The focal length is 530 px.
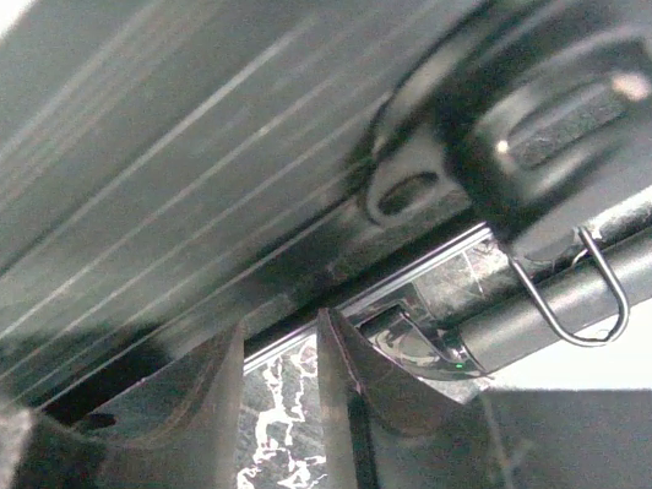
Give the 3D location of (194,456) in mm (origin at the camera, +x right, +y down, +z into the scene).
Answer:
(-18, 29, 70)

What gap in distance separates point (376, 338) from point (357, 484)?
0.415ft

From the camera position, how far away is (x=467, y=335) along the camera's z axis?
0.679ft

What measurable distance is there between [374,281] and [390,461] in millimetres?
128

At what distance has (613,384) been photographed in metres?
0.221

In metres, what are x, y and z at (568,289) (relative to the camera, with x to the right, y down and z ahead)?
(0.085, 0.016, 0.195)

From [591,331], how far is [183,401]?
173 mm

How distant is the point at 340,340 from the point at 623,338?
154 millimetres

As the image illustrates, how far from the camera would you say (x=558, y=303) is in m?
0.196

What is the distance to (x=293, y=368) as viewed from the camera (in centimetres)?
25.0

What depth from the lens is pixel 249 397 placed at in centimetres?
25.9

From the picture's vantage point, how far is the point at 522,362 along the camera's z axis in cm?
22.6

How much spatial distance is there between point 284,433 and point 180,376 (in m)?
0.181

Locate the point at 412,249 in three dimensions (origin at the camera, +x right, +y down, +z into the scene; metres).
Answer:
(0.028, 0.002, 0.177)

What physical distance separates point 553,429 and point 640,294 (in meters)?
0.185

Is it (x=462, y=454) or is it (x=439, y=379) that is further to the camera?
(x=439, y=379)

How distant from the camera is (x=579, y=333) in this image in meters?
0.202

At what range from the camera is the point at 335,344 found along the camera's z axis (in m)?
0.110

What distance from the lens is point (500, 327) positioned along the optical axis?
203 millimetres

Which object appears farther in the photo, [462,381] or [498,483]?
[462,381]
